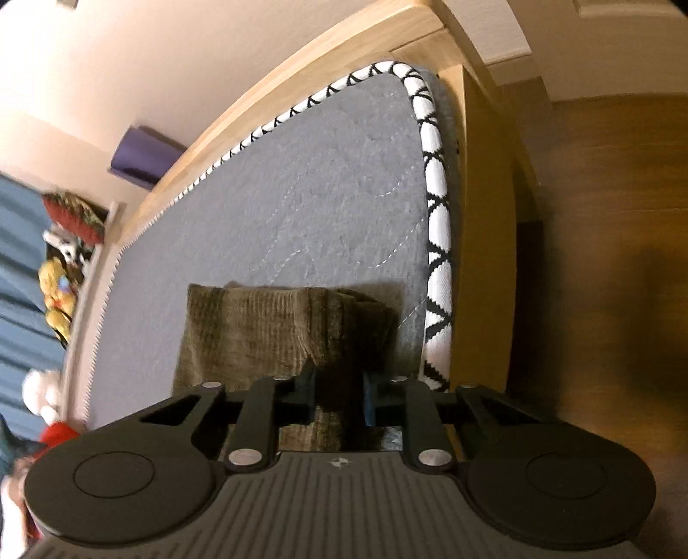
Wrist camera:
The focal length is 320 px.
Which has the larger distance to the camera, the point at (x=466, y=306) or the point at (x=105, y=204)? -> The point at (x=105, y=204)
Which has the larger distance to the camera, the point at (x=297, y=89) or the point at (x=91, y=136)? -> The point at (x=91, y=136)
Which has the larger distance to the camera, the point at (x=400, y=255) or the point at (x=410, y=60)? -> The point at (x=410, y=60)
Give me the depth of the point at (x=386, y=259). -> 199 millimeters
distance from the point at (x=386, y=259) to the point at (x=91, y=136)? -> 1817 millimeters
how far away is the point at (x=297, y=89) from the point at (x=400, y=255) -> 298 millimeters
